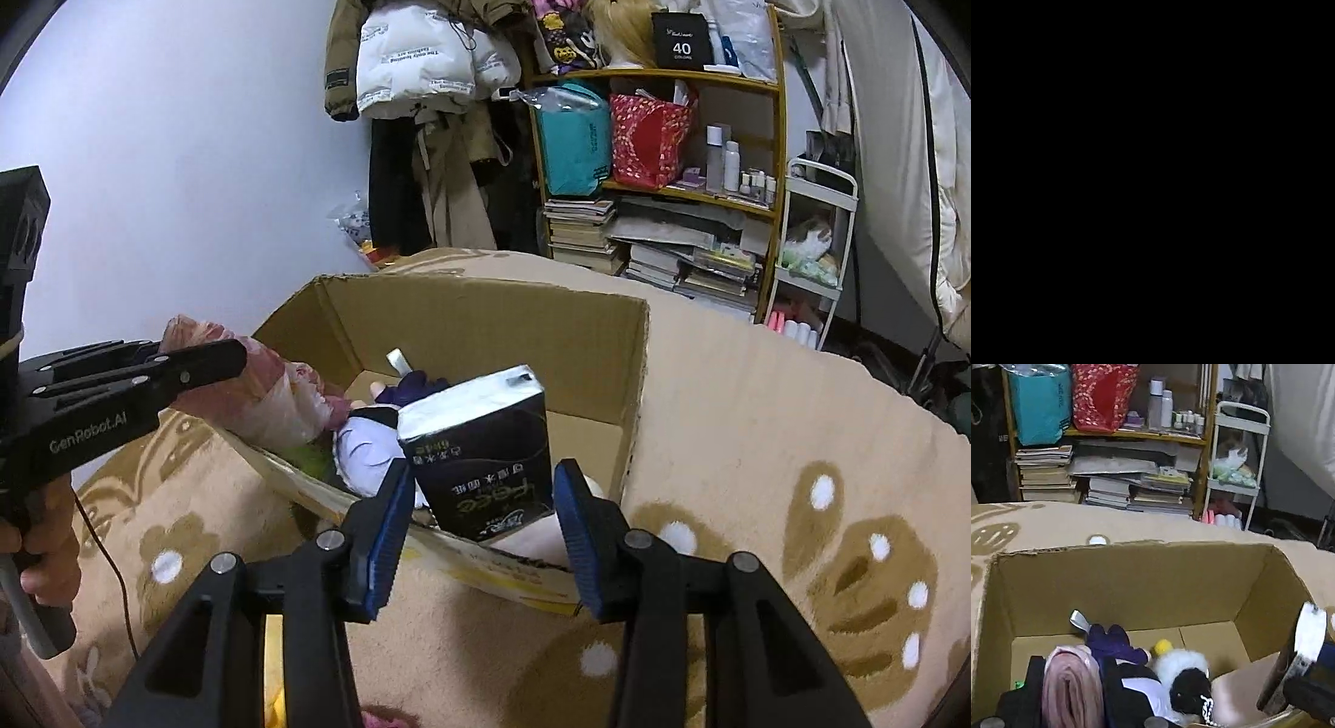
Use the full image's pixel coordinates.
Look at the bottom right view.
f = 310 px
viewer distance to the cluttered wooden shelf @ <1111, 423> (cm): 97.6
sensor-to-pink bagged roll @ <1075, 710> distance (cm): 7.6
farther item, the black-and-white plush @ <1186, 680> vs the spot at pixel <1226, 381>: spot at pixel <1226, 381>
nearer of the spot at pixel <1179, 365> and the spot at pixel <1079, 526>: spot at pixel <1079, 526>
sensor-to-spot at pixel <1251, 649> distance (cm): 30.1
the pink bagged roll @ <1075, 710> to the cluttered wooden shelf @ <1111, 423> dist (cm): 101.4
the spot at pixel <1035, 620> distance to camera (cm): 25.1
dist the spot at pixel <1030, 586> to the black-and-white plush @ <1186, 680> (cm): 14.2
